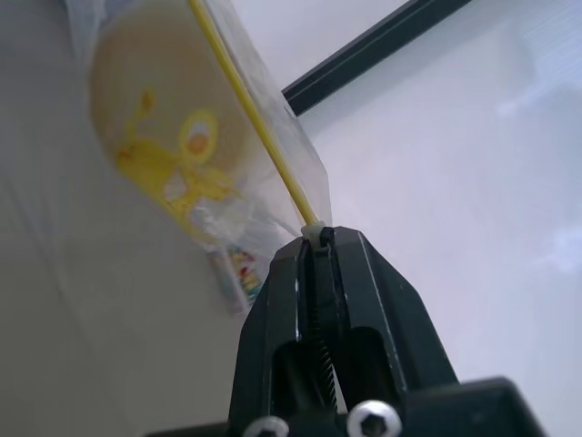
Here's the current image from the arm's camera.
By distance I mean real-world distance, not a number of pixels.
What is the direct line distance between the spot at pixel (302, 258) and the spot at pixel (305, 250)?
4 mm

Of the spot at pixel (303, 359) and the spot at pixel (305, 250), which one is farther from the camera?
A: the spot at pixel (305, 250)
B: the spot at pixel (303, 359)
A

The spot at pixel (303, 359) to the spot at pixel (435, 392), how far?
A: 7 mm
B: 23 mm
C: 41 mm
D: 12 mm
B

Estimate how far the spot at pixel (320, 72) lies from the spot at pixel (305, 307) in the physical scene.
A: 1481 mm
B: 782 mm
B

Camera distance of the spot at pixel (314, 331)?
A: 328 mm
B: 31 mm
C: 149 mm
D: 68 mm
D

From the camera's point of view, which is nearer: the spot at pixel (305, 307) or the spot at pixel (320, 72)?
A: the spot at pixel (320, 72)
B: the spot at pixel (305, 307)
B

